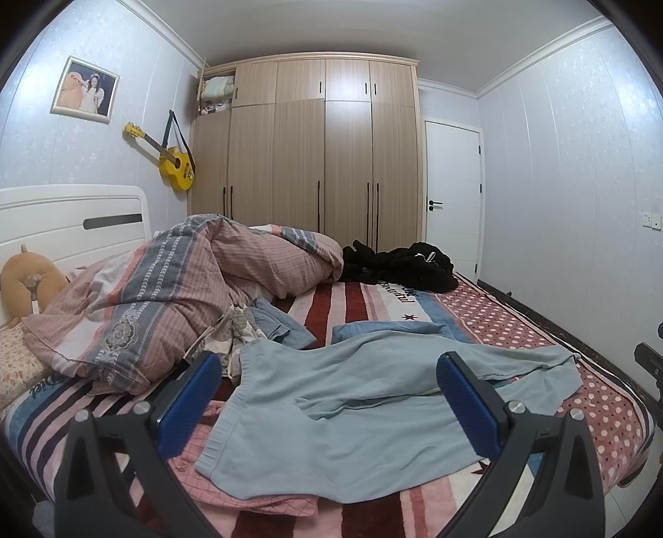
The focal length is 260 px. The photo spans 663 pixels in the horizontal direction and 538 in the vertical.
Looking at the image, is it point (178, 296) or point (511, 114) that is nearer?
point (178, 296)

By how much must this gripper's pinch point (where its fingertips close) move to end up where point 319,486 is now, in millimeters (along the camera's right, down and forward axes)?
(-11, 209, 93)

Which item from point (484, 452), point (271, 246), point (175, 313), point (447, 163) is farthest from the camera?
point (447, 163)

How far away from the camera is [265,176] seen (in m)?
2.017

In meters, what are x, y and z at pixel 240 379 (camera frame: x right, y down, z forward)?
(-0.187, 0.213, 0.480)

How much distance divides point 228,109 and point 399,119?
1.573m

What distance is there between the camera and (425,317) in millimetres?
813

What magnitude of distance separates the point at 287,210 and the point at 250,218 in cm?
34.5

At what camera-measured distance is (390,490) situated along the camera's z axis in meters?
0.237

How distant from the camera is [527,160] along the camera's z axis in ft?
5.517

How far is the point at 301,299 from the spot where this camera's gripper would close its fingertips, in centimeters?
91.9

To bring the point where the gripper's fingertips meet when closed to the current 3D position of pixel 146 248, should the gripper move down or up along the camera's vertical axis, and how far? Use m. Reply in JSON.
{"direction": "up", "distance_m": 0.119}

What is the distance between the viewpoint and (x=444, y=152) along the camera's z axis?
2436 millimetres

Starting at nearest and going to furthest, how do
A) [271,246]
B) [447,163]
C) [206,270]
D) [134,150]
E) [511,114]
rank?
1. [206,270]
2. [271,246]
3. [134,150]
4. [511,114]
5. [447,163]

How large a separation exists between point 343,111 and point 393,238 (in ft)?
3.978

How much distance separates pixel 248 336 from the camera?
1.856 feet

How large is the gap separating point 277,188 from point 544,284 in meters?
2.513

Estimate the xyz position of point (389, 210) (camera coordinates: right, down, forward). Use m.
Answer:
(0.518, -0.586, 2.102)

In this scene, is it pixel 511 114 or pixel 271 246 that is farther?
pixel 511 114

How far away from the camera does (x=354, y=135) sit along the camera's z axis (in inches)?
75.65

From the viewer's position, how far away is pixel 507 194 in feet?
6.906

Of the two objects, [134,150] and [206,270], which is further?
[134,150]

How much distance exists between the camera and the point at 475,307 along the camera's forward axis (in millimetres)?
877

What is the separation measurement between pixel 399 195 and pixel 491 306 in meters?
1.454

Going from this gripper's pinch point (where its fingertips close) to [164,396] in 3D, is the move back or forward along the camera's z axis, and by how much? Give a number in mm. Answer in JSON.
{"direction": "back", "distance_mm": 60}

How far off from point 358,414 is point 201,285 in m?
0.477

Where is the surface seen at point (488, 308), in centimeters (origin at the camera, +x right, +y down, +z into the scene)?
(62.7, 11.9, 85.5)
